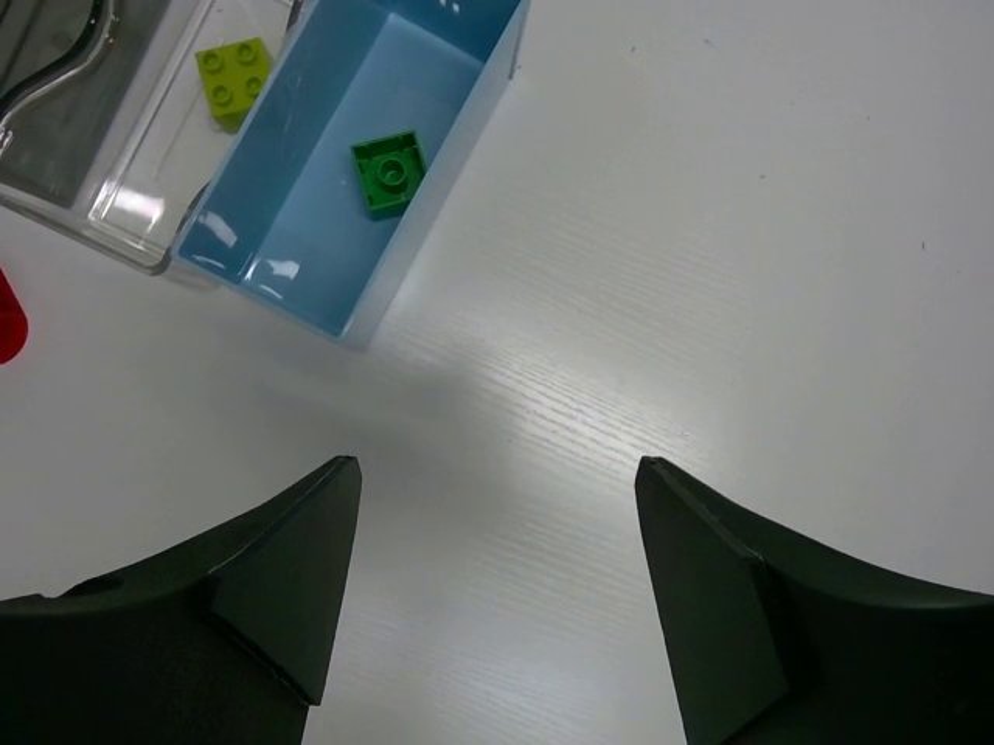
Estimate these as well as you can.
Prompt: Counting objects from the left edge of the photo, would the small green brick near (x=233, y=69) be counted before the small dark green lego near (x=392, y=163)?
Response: Yes.

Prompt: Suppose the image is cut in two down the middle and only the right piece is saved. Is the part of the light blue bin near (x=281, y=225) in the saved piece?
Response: No.

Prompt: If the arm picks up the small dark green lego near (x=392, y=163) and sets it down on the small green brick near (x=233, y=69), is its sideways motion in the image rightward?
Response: No.

